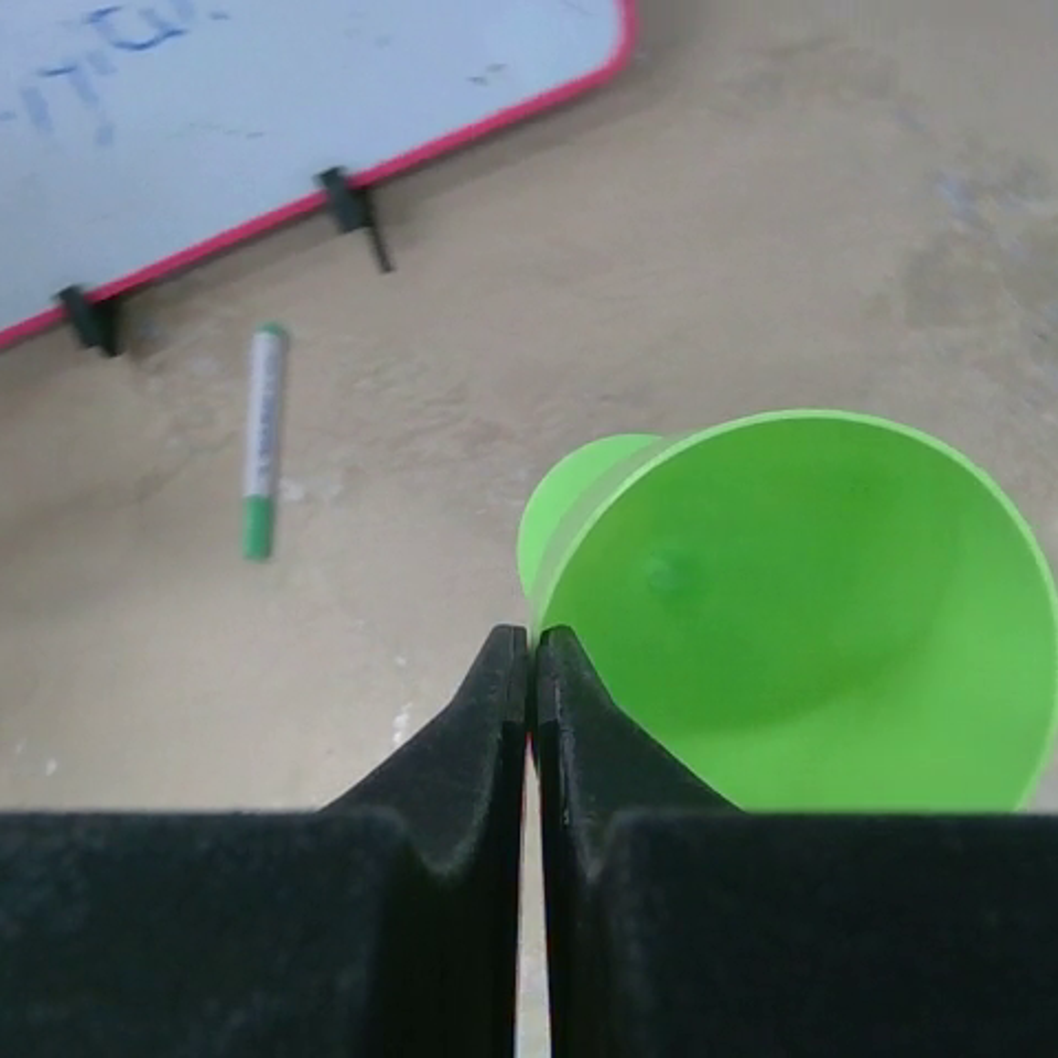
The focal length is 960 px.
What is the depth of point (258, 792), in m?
0.450
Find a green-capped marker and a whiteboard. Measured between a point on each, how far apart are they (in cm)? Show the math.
Green-capped marker: at (267, 340), depth ≈ 49.1 cm
Whiteboard: at (1, 148), depth ≈ 45.1 cm
Gap across the image ≈ 14.3 cm
Depth gap = 49.1 - 45.1 = 4.0 cm
Total distance = sqrt(gap across the image^2 + depth gap^2) = sqrt(14.3^2 + 4.0^2) = 14.8 cm
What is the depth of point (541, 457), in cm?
45.4
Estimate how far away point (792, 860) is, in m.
0.033
